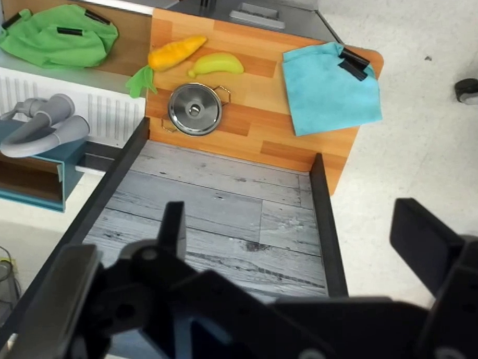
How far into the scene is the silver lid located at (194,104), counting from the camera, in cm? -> 70.4 centimeters
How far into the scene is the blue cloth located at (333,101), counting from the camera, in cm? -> 66.1 centimeters
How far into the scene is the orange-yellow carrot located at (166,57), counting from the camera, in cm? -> 64.9 centimeters
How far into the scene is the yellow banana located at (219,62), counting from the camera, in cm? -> 65.5 centimeters
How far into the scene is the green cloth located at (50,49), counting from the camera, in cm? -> 74.6 centimeters
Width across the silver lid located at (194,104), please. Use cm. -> 9.9 centimeters
